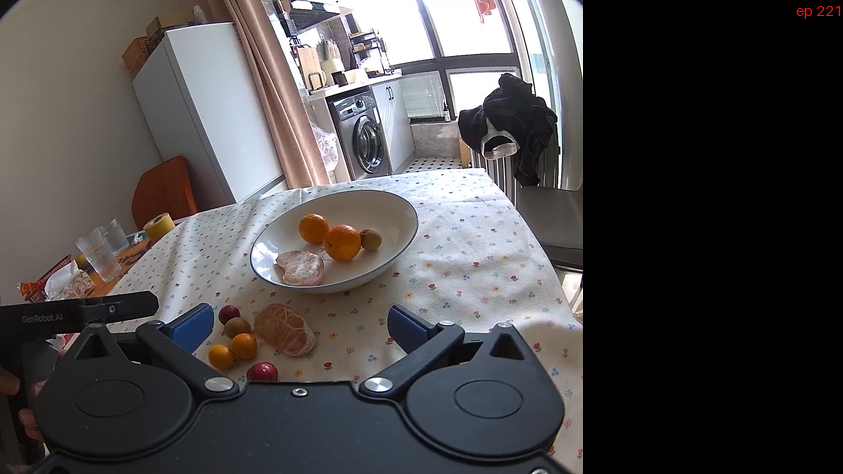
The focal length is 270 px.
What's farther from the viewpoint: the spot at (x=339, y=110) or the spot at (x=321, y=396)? the spot at (x=339, y=110)
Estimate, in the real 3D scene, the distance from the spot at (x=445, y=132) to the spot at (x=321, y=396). 289.7 cm
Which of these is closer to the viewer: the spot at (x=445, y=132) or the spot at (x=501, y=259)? the spot at (x=501, y=259)
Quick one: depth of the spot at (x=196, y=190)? 128.3 cm
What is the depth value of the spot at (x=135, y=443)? 3.3 cm
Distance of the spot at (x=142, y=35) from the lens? 107.7 cm
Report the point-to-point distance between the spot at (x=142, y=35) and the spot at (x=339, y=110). 137.3 cm
